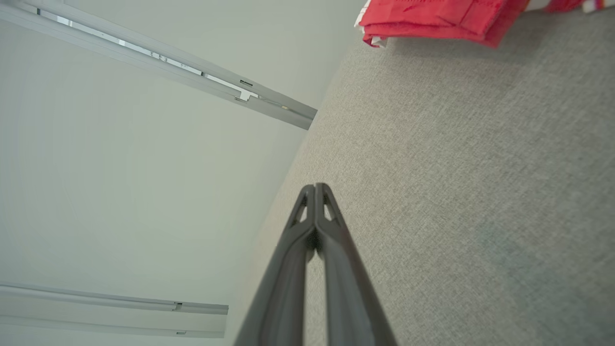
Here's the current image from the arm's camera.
Can you tell me whether the point at x=291, y=81 or the point at x=522, y=17 is closer to the camera?
The point at x=522, y=17.
Can you tell me whether the point at x=77, y=176 or the point at x=217, y=334 is closer to the camera?
The point at x=77, y=176.
How far away from the viewer does the point at x=162, y=114 sit?
Around 0.655 metres.
how far apart the point at x=162, y=114 and the point at x=217, y=334
Around 0.973 metres.
How much distance separates the camera from the point at x=89, y=56?
Around 0.551 metres.
Is the point at x=129, y=69 less than 0.32 metres away from where the picture was taken?
Nope.
